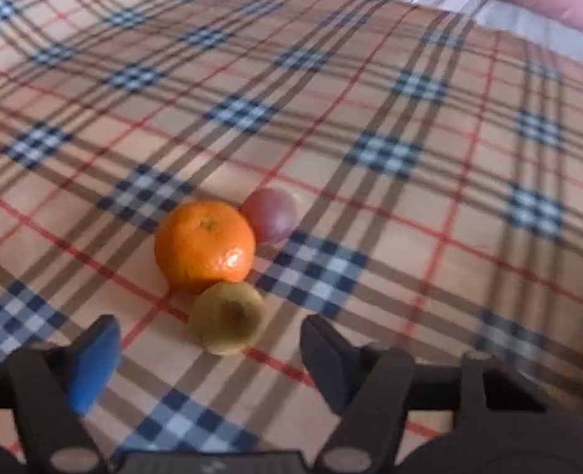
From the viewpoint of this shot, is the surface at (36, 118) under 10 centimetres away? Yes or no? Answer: No
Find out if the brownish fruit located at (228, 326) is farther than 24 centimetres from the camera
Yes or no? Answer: No
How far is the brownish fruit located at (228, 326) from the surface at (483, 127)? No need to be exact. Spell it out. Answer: Twenty-three centimetres
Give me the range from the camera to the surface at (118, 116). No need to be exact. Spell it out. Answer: Twenty-nine centimetres
